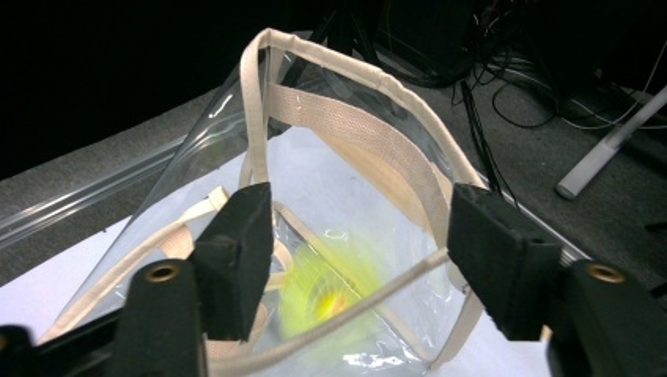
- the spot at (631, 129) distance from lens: 49in
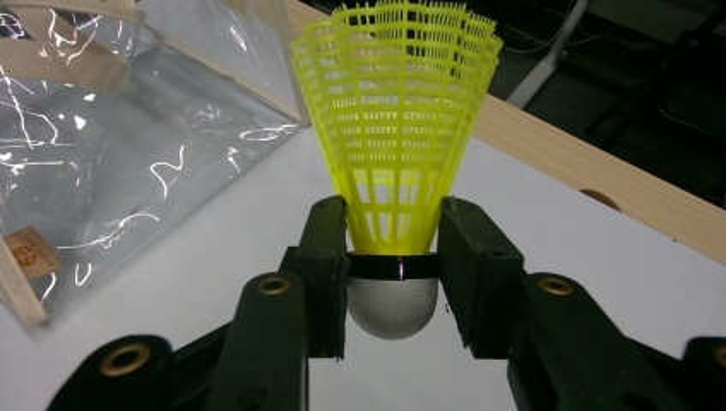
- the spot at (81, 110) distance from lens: 13in
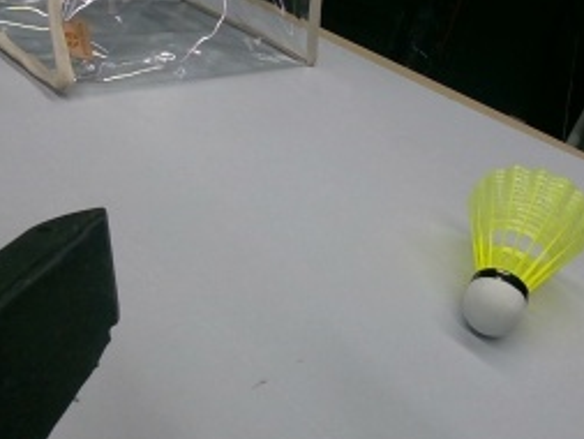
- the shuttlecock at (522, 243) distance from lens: 9in
